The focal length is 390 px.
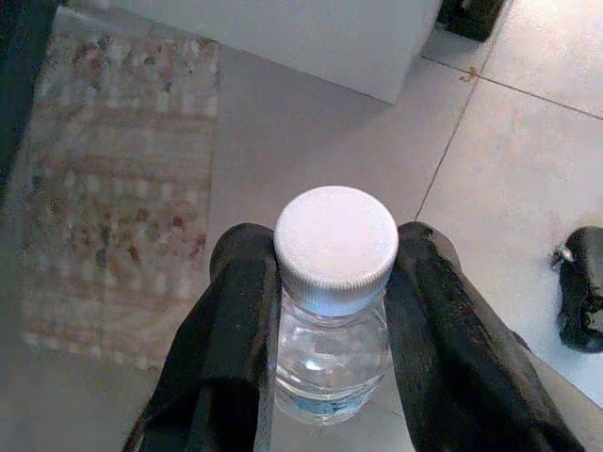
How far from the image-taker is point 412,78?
652 millimetres

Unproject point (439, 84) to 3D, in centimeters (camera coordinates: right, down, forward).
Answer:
(22.7, -23.7, 64.6)

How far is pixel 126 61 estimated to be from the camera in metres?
0.747

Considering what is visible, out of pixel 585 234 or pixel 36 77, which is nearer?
pixel 585 234

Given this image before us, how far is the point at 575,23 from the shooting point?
0.616 meters

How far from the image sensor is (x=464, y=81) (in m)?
0.639

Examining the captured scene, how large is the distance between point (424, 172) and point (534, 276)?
0.247 meters

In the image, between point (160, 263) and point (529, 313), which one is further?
point (160, 263)

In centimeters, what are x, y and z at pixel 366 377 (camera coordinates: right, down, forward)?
(1.9, 4.7, 11.8)

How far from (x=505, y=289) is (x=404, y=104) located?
0.355 meters

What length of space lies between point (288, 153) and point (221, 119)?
0.146 meters

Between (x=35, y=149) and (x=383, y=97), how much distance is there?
0.711m

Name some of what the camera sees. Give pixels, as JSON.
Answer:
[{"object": "clear water bottle", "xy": [334, 283]}]

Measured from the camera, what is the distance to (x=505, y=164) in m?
0.631

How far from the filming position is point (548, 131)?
0.620 m

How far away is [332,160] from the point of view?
68.1 centimetres

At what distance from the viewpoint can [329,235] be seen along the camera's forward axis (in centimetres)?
8.4

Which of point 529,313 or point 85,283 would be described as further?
point 85,283
